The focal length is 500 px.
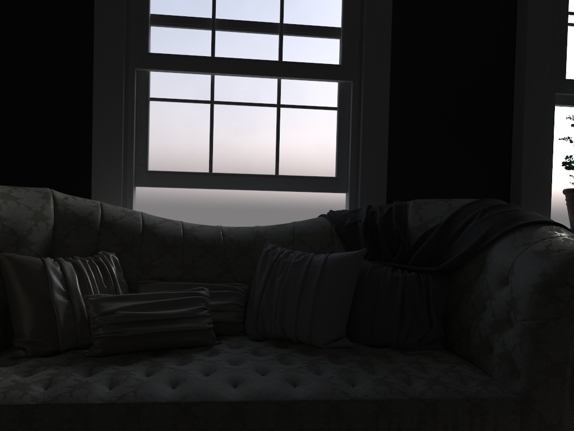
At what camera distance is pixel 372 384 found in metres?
1.76

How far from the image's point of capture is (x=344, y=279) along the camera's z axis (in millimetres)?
2253

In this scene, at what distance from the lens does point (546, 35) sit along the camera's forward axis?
10.9 feet

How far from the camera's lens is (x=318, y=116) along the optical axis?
3.27 m

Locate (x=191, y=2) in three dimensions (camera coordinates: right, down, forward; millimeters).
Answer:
(-595, -1387, 3097)

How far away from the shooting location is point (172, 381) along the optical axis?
174cm

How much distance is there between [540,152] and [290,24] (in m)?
1.86

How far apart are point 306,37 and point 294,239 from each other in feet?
4.57

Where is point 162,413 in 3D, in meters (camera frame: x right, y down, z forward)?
(-0.40, 0.61, 1.60)

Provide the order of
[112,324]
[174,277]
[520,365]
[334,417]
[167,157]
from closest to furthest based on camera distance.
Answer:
[334,417]
[520,365]
[112,324]
[174,277]
[167,157]

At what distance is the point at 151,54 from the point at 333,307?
1952mm

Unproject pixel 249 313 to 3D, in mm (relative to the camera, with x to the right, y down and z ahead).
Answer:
(-181, 426, 2407)

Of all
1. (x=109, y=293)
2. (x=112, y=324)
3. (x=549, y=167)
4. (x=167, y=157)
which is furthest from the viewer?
(x=549, y=167)

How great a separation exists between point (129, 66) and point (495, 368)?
2.59 metres

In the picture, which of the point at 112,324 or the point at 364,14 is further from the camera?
the point at 364,14

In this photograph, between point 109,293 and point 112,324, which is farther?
point 109,293

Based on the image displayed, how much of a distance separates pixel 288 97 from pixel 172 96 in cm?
74

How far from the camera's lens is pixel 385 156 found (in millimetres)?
3214

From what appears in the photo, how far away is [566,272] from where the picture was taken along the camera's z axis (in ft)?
5.67

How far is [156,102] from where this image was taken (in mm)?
3140

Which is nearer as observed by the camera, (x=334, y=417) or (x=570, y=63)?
(x=334, y=417)

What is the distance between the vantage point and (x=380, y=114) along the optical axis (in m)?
3.20

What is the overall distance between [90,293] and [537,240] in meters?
1.85
